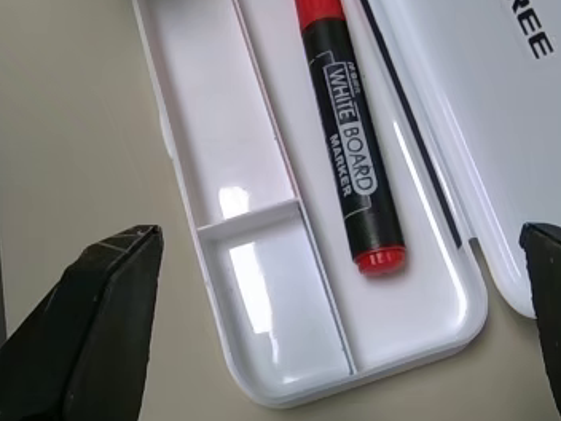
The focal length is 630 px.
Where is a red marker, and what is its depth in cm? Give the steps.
Pixel: (354, 152)
Opposite edges: (322, 120), (369, 110)
Apparent span = sqrt((369 - 322)^2 + (120 - 110)^2) = 48 px
Actual span: about 1.7 cm
Depth = focal length * actual span / apparent span = 630 * 1.7 / 48 = 22.3 cm
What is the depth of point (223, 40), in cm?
24.3
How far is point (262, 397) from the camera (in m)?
0.20
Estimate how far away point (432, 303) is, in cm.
20.7
